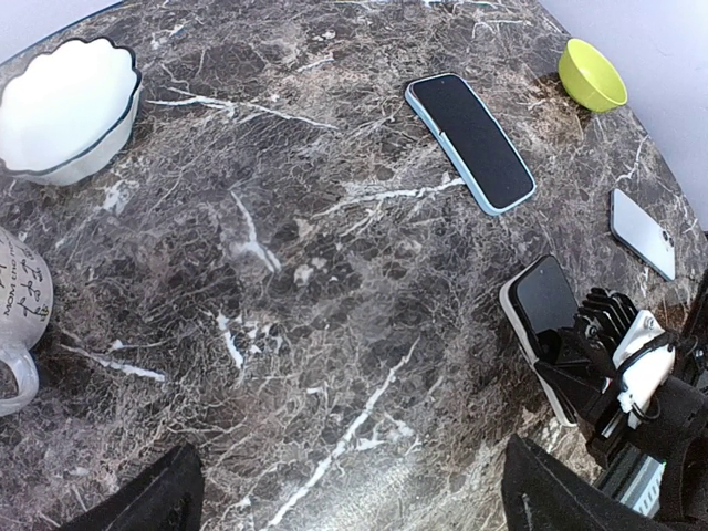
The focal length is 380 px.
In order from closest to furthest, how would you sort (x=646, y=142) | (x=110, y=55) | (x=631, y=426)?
(x=631, y=426), (x=110, y=55), (x=646, y=142)

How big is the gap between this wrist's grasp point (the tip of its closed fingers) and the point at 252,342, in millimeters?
172

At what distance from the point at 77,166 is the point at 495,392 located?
366 millimetres

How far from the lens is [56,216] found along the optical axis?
23.7 cm

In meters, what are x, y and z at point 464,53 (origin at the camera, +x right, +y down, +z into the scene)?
(0.141, -0.252, 0.386)

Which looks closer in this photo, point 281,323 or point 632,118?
point 281,323

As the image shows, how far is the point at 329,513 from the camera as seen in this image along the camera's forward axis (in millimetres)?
229

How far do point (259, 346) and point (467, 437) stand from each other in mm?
174

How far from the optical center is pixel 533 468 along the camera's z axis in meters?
0.074

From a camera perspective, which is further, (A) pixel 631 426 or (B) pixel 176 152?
(B) pixel 176 152

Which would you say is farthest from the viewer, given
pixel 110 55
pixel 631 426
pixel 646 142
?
pixel 646 142

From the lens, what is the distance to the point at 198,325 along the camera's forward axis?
0.245 meters

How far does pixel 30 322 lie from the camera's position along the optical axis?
7.34 inches

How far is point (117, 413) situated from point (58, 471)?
0.073m

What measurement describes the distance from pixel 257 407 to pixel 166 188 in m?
0.175

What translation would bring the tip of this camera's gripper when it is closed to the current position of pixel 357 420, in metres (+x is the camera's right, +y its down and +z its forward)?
(0.007, 0.054, 0.161)

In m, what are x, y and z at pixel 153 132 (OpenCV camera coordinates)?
(-0.158, -0.111, 0.273)

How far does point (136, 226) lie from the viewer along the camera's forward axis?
252 mm

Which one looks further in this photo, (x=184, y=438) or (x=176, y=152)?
(x=176, y=152)

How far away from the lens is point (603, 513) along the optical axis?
50mm

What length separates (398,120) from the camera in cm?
33.2

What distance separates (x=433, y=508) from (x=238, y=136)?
0.332 m

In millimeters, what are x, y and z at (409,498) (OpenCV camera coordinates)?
(48, 172, 244)

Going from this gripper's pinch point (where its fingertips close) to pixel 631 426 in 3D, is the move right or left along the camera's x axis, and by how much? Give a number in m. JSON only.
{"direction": "right", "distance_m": 0.184}

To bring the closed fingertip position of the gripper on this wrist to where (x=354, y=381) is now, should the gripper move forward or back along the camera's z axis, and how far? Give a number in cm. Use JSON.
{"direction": "forward", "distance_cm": 16.8}

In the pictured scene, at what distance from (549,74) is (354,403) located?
0.482m

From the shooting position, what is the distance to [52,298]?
215 millimetres
